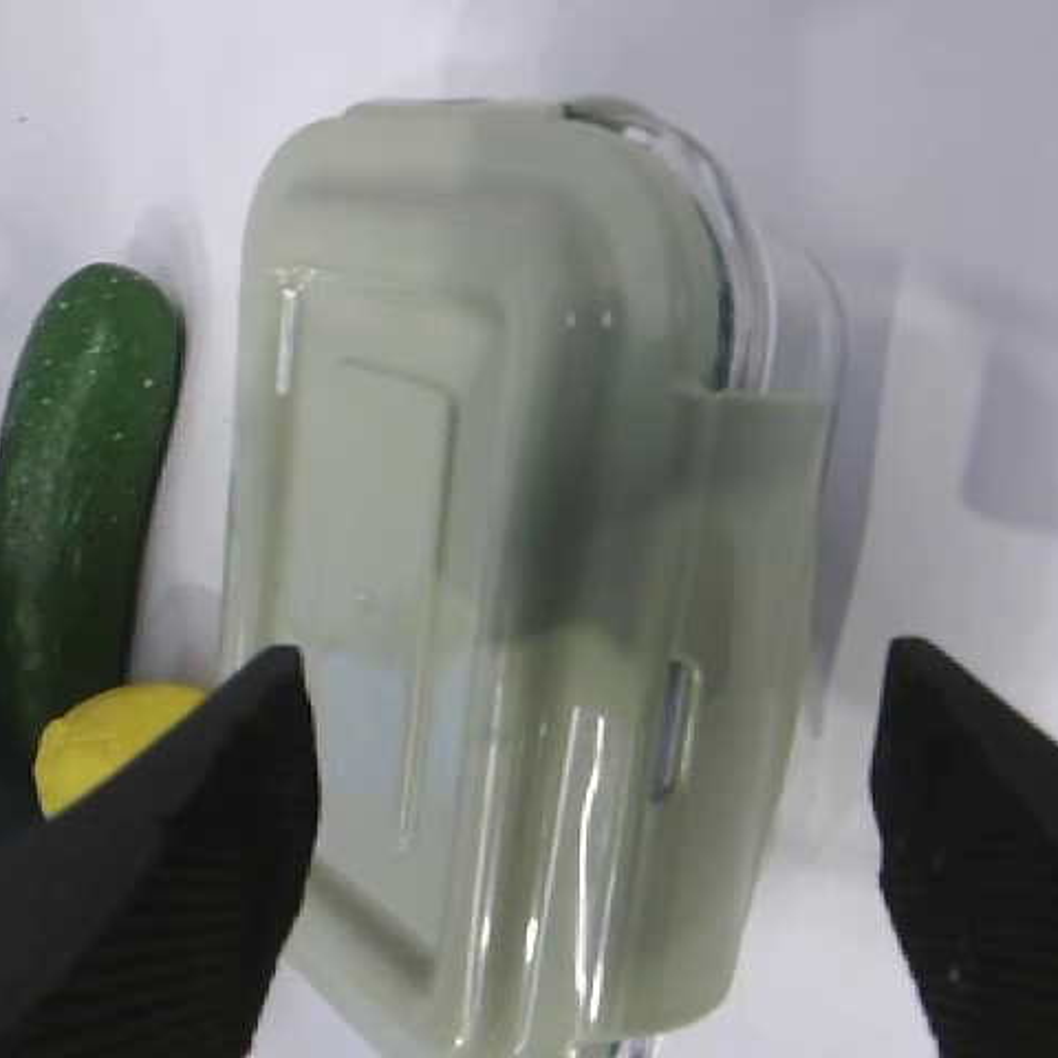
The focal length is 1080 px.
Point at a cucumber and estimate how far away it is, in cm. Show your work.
Position in the image: (82, 472)
Opposite edges: (29, 736), (118, 264)
Size in the image = √((118 − 29)² + (736 − 264)²) = 480 px
Actual size ≈ 14.9 cm
Depth = focal length × actual size ÷ size in the image = 1080 × 14.9 ÷ 480 = 33.5 cm
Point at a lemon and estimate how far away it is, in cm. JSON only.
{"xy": [111, 730], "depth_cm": 27.8}
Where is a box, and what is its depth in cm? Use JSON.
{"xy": [530, 574], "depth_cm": 13.0}
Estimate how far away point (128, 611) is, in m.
0.341
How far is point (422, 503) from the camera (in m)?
0.144
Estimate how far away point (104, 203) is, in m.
0.349
